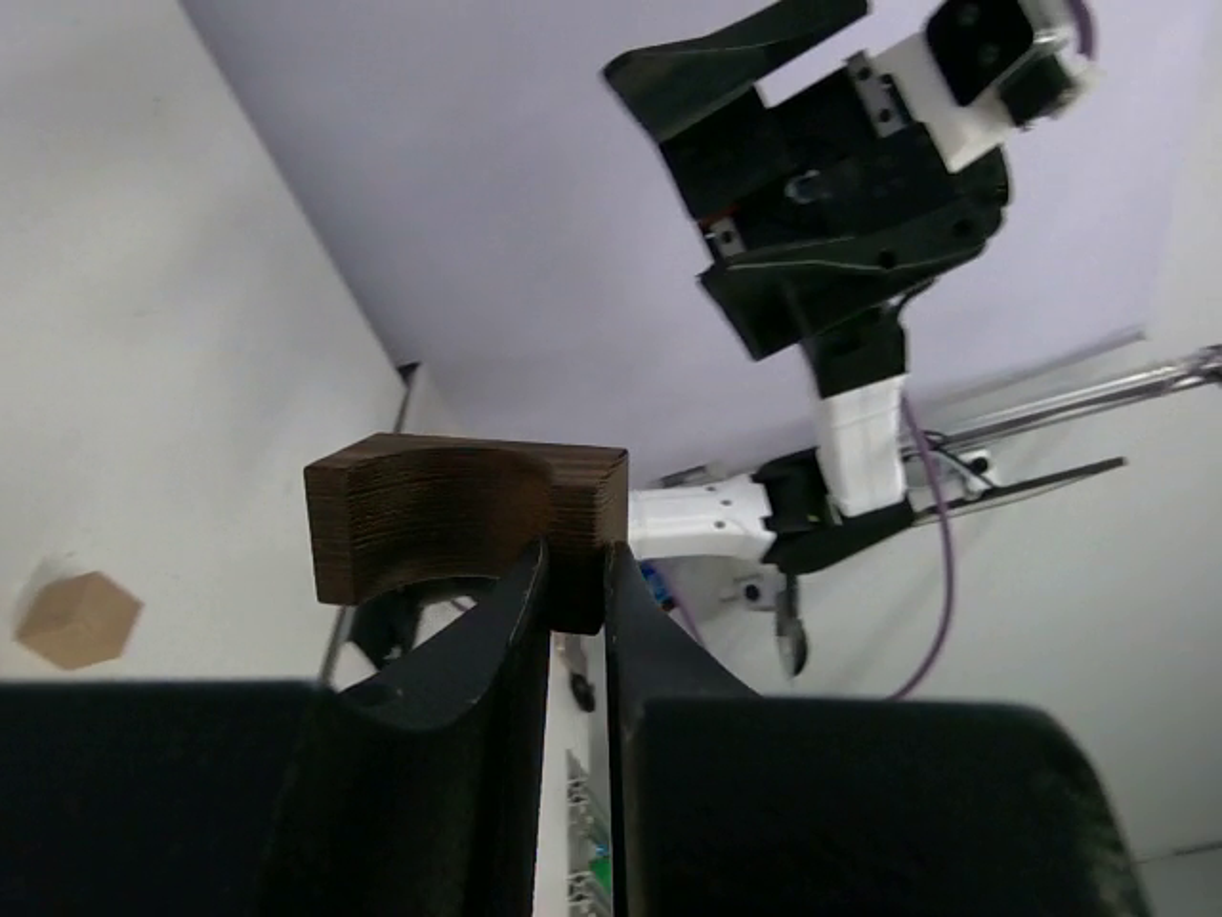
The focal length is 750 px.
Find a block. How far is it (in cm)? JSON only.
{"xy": [79, 625], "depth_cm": 32.5}
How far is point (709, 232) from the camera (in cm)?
33.9
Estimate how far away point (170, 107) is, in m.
0.558
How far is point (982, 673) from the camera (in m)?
1.313
